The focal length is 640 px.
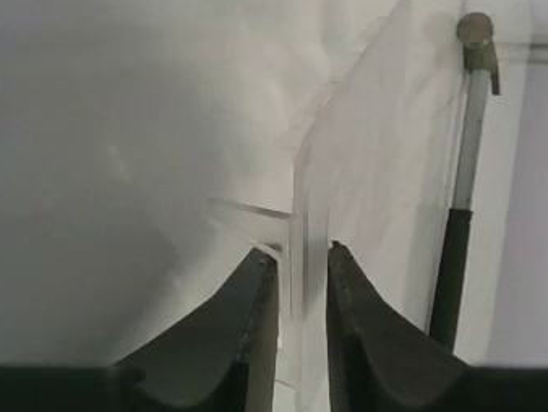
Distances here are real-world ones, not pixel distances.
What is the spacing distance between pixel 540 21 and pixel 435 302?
0.441 m

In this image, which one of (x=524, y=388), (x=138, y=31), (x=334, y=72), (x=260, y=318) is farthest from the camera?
(x=334, y=72)

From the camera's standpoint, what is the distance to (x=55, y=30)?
0.104m

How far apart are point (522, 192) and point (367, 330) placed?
656 mm

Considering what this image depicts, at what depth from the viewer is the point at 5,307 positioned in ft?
0.342

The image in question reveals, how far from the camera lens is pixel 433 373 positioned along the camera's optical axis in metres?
0.076

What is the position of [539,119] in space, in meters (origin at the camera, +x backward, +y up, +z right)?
(-0.701, 0.098, 0.301)

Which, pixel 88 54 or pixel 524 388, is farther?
pixel 88 54

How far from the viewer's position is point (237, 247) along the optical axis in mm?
168

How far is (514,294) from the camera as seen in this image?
0.688 meters

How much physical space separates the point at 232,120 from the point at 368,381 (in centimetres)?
9.5

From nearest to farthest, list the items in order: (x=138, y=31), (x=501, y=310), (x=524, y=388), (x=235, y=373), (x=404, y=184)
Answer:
(x=524, y=388) → (x=235, y=373) → (x=138, y=31) → (x=404, y=184) → (x=501, y=310)

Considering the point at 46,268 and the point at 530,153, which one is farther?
the point at 530,153

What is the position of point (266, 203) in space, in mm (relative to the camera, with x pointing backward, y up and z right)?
(-179, 1, -2)

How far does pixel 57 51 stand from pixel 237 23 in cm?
5.7

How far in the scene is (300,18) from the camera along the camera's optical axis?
0.181 m

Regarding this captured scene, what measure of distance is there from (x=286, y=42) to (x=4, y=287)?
0.103 meters

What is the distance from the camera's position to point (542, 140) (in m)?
0.695

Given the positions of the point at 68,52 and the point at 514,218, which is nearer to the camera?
the point at 68,52

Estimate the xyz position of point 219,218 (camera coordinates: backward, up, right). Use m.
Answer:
(-0.157, -0.003, -0.013)

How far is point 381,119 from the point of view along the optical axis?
25.8cm

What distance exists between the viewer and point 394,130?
0.276 meters

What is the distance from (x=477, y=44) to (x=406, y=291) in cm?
15.0
